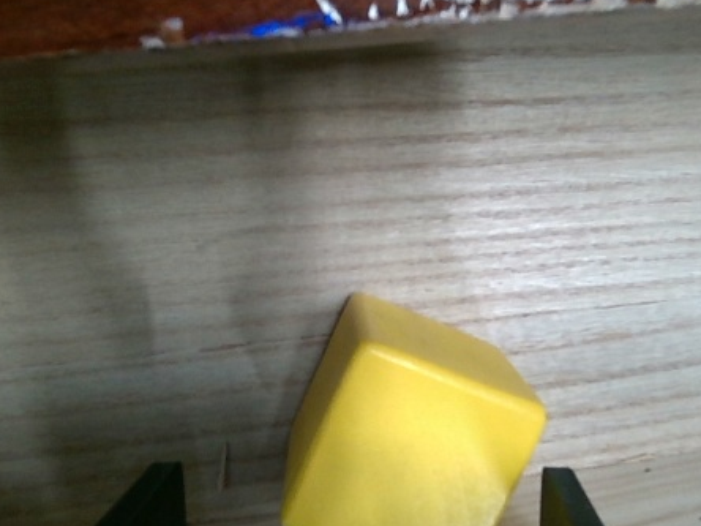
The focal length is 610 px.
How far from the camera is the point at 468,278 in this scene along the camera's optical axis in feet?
0.591

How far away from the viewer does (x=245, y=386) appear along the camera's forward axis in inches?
7.27

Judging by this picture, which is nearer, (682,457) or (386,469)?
(386,469)

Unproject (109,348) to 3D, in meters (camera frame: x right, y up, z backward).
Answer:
(-0.068, -0.024, -0.181)

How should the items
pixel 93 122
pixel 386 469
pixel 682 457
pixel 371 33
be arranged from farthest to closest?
pixel 682 457 > pixel 93 122 > pixel 386 469 > pixel 371 33

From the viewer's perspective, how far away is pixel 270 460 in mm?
189

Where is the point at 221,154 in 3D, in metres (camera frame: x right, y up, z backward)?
(-0.035, 0.030, -0.171)

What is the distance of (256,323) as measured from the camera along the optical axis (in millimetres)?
181

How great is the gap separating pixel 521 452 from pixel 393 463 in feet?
0.098

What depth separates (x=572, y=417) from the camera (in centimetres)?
19.0

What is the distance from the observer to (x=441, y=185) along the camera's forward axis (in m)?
0.174

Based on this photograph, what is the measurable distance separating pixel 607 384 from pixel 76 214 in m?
0.165

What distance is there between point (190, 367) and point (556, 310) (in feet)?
0.363

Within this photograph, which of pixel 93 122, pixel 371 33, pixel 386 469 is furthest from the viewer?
pixel 93 122

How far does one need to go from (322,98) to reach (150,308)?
3.02 inches

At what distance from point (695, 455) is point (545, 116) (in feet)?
0.406

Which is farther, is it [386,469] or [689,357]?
[689,357]

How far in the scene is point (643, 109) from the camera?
0.171 m

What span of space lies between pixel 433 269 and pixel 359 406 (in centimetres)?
5.7

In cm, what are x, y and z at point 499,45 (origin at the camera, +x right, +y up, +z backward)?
(4.2, 6.1, -16.7)

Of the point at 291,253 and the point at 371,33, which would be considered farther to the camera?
the point at 291,253

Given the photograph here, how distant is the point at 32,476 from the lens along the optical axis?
188 millimetres

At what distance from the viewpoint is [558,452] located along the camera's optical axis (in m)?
0.192
